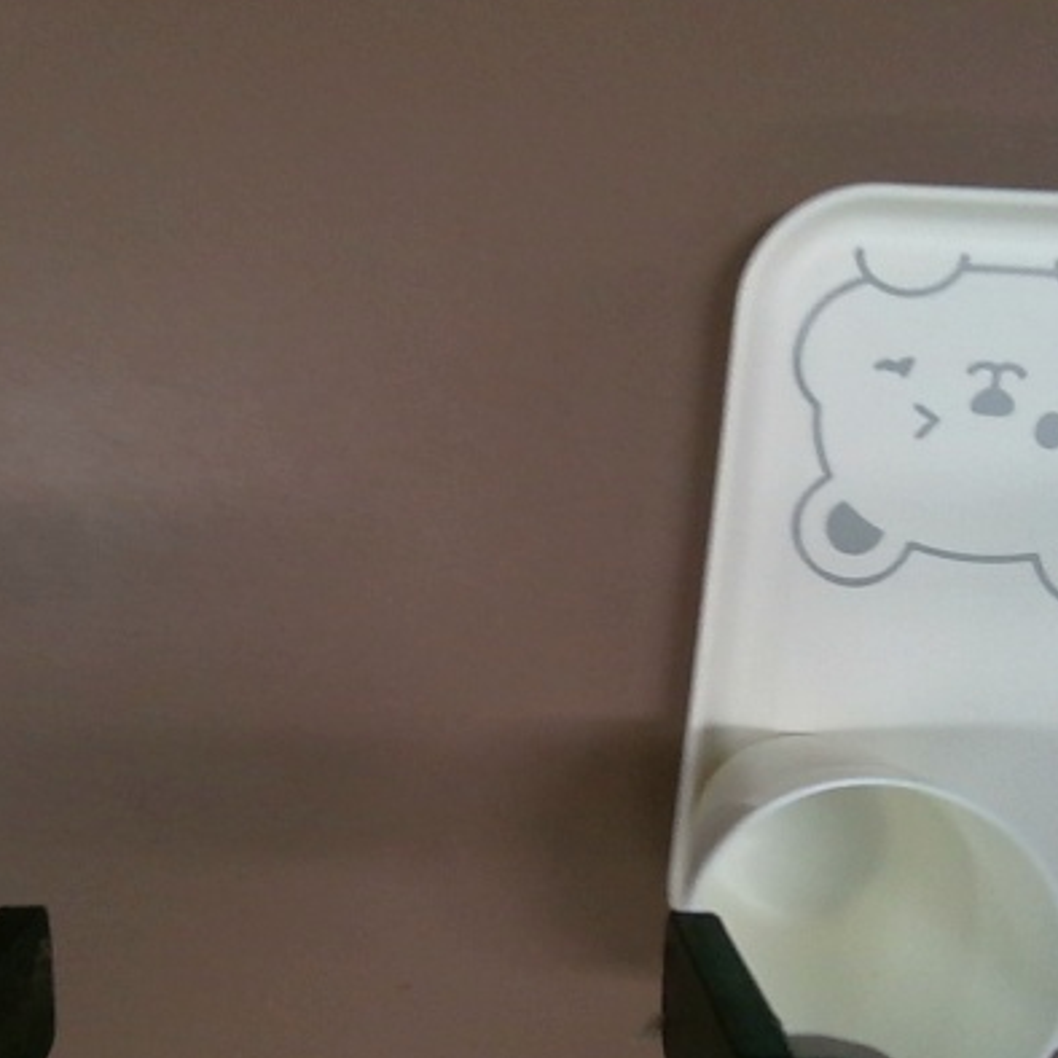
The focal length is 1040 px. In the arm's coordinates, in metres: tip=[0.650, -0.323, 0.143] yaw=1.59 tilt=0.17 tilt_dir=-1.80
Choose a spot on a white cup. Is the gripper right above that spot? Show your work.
White cup: at (892, 922)
Where the gripper would land: (469, 758)
Gap right in the picture ≈ 0.116 m
Gap up in the picture ≈ -0.041 m
Picture right, in the arm's axes = (cos(yaw), sin(yaw)) = (cos(1.59), sin(1.59)) = (-0.019, 1.000)
Picture up, in the arm's axes = (-sin(yaw), cos(yaw)) = (-1.000, -0.019)
Move = gap right × picture right + gap up × picture up = 0.116 × (-0.019, 1.000) + (-0.041) × (-1.000, -0.019) = (0.039, 0.117) m
Goal = tip + move = (0.650, -0.323) + (0.039, 0.117) = (0.689, -0.206) m
Distance to move = √(0.039² + 0.117²) = 0.123 m
Lined up (within 0.02 m)? 0.123 ≥ 0.02, so no
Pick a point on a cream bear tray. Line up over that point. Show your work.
Cream bear tray: at (989, 559)
Where the gripper would land: (469, 758)
Gap right in the picture ≈ 0.142 m
Gap up in the picture ≈ 0.057 m
Picture right, in the arm's axes = (cos(yaw), sin(yaw)) = (cos(1.59), sin(1.59)) = (-0.019, 1.000)
Picture up, in the arm's axes = (-sin(yaw), cos(yaw)) = (-1.000, -0.019)
Move = gap right × picture right + gap up × picture up = 0.142 × (-0.019, 1.000) + 0.057 × (-1.000, -0.019) = (-0.060, 0.141) m
Goal = tip + move = (0.650, -0.323) + (-0.060, 0.141) = (0.590, -0.182) m
Distance to move = √((-0.060)² + 0.141²) = 0.153 m
Already lined up (within 0.02 m)? 0.153 ≥ 0.02, so no
